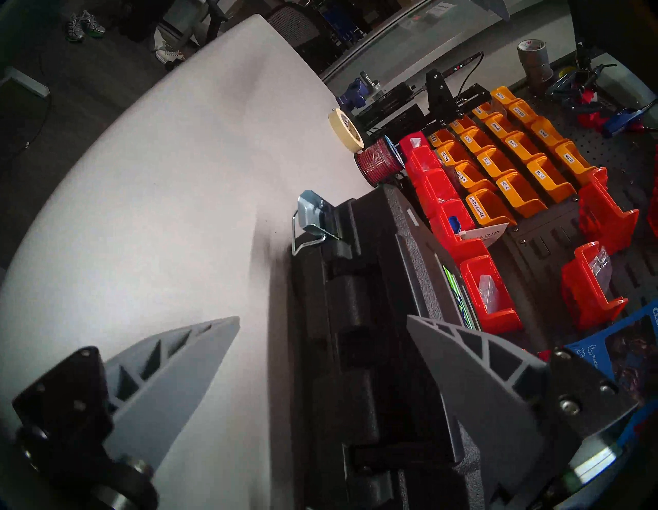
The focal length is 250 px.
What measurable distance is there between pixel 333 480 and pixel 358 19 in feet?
16.315

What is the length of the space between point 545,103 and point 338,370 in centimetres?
92.7

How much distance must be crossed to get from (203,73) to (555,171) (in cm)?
69.4

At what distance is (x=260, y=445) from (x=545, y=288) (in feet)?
1.867

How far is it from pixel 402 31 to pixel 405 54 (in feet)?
1.393

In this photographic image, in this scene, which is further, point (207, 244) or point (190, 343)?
point (207, 244)

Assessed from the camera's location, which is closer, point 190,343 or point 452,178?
point 190,343

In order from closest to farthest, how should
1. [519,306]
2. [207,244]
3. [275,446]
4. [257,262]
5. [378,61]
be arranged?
[275,446]
[207,244]
[257,262]
[519,306]
[378,61]

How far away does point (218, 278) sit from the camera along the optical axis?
165 mm

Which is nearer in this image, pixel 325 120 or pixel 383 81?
pixel 325 120

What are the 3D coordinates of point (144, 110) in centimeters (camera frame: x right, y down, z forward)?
(-14.3, -11.3, 17.1)

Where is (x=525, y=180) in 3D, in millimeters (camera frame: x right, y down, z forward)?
(454, -164, 505)

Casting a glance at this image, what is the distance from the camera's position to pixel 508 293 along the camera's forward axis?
485mm

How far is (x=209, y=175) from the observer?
0.653 feet

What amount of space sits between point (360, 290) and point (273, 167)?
0.199 meters

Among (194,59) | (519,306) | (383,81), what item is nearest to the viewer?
(194,59)

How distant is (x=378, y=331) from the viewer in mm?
136

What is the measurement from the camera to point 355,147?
0.587 m

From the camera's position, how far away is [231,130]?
0.250 metres

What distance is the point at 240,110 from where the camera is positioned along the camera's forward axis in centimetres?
28.1

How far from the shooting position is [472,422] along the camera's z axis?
0.066 m

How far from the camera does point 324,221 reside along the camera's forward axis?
0.174 meters

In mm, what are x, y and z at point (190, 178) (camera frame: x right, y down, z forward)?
(-102, -57, 182)
